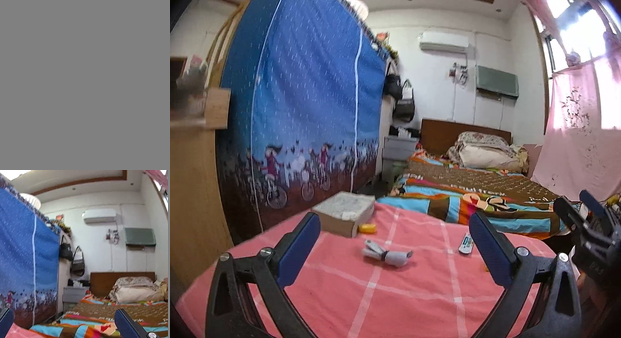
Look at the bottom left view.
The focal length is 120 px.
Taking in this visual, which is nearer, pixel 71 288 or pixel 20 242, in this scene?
pixel 20 242

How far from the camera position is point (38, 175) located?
2.499 meters

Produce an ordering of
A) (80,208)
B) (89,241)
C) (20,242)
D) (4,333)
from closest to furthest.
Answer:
(4,333), (20,242), (89,241), (80,208)

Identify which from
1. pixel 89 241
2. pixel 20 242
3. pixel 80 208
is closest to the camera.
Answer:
pixel 20 242

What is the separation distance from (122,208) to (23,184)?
2.672m

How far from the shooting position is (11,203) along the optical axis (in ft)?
3.141

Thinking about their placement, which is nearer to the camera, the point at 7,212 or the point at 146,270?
the point at 7,212

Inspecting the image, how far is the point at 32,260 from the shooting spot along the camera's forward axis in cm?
120.7

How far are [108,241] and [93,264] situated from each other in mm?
630

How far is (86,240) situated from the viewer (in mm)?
2795

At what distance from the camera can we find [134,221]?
2671 mm

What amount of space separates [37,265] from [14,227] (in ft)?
1.653

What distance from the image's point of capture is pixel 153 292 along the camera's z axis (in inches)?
65.74

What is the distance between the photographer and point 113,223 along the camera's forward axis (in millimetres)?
2758

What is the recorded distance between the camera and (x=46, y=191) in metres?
2.944

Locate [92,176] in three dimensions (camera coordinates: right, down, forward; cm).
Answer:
(31.8, -199.9, 265.3)

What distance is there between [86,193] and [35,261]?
2.687m

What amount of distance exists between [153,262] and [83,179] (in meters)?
2.568

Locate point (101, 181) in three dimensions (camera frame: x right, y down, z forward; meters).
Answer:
(0.523, -1.875, 2.721)

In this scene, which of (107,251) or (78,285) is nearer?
(78,285)

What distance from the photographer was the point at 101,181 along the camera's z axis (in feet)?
8.948

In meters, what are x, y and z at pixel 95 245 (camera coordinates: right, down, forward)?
(0.267, -0.192, 2.722)

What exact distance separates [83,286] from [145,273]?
4.368 ft
